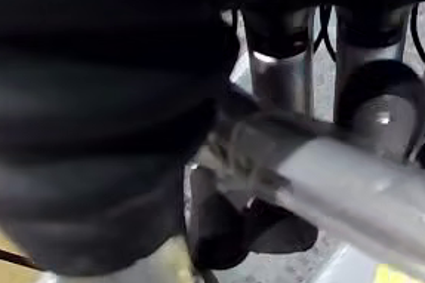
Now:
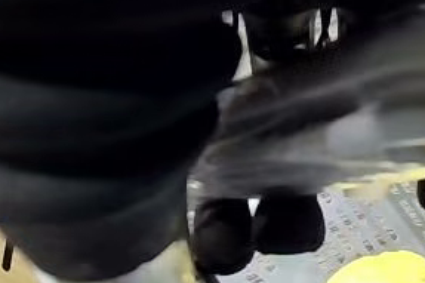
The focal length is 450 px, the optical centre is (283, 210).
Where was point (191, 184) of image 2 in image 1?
out of view
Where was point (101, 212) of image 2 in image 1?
on the gripper
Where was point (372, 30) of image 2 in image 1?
on the gripper
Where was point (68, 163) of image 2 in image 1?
on the gripper
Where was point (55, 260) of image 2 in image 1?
on the gripper
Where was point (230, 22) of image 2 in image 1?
on the gripper
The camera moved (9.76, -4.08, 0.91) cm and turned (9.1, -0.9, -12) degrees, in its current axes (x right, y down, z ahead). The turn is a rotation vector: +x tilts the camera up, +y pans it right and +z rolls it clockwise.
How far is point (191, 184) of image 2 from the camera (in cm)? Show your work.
Same point in image 1: out of view, so can't triangulate
Depth ~ 11.4 cm
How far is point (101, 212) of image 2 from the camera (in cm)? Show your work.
Same point in image 1: it moves with the camera, so can't triangulate
Depth ~ 6.5 cm
